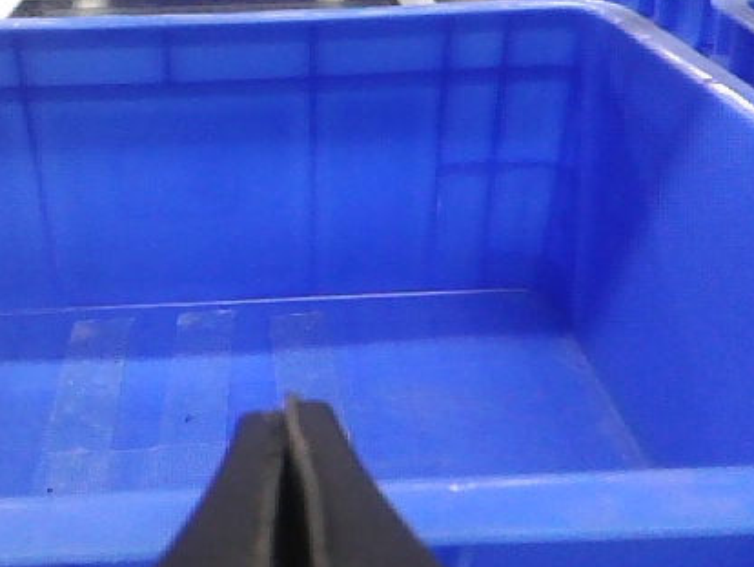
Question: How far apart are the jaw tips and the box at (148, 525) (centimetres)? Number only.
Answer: 3.4

